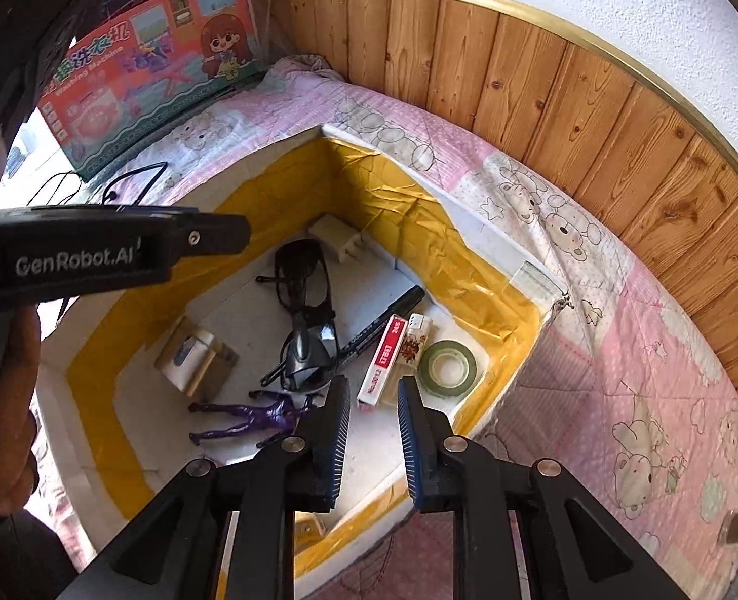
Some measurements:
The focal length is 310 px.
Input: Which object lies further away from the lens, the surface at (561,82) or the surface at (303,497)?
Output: the surface at (561,82)
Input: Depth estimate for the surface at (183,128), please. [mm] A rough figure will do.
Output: ~420 millimeters
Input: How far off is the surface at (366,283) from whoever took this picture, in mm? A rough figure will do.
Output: ~278 millimeters
